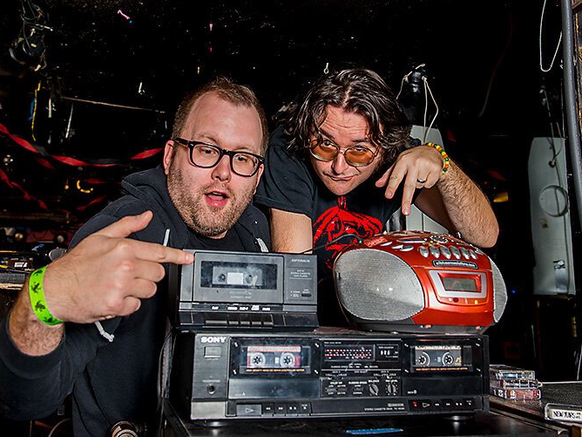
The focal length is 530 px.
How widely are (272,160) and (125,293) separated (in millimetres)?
937

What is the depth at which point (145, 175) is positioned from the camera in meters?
1.38

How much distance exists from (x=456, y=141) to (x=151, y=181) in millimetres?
2574

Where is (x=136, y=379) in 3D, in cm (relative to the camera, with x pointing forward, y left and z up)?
(114, 33, -35)

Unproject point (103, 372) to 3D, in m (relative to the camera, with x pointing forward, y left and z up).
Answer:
(1.15, 0.41, -0.33)

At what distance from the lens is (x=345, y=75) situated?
64.9 inches

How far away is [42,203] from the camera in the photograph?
5.69 meters

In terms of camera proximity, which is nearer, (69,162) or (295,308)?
(295,308)

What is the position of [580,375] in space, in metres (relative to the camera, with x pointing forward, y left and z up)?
(1.32, -0.73, -0.39)

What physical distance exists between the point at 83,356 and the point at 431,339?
60 centimetres

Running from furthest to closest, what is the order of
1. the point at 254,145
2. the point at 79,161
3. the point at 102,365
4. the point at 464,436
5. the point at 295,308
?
the point at 79,161 > the point at 254,145 > the point at 102,365 > the point at 295,308 > the point at 464,436

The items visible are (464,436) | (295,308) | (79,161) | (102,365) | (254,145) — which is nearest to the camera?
(464,436)

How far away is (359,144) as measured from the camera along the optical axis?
1.47 metres

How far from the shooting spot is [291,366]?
0.77 m

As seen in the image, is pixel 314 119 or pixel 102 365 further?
pixel 314 119

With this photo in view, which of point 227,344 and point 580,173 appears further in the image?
point 580,173

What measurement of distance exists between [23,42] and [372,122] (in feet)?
7.15

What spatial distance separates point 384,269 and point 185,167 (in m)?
0.66

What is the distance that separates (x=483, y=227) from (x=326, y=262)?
0.44 metres

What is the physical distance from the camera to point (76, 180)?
5.08 meters

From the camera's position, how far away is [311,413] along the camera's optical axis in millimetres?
759

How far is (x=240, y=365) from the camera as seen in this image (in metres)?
0.75

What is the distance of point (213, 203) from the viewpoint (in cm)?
139
